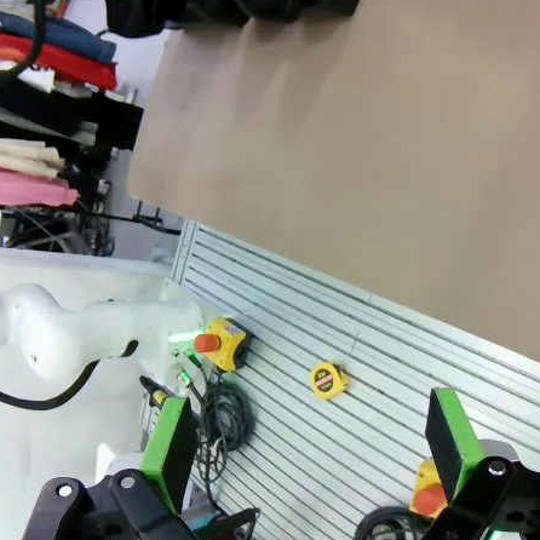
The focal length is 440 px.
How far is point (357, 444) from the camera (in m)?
0.690
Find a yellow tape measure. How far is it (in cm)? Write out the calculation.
Location: (327, 380)
Edges: (320, 363), (336, 395)
Size in the image = √((336 - 320)² + (395 - 363)²) = 36 px
Physical size ≈ 5.9 cm
Depth = focal length × physical size / size in the image = 440 × 5.9 / 36 = 72.1 cm
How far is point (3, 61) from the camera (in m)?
1.214
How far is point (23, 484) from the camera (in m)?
1.686
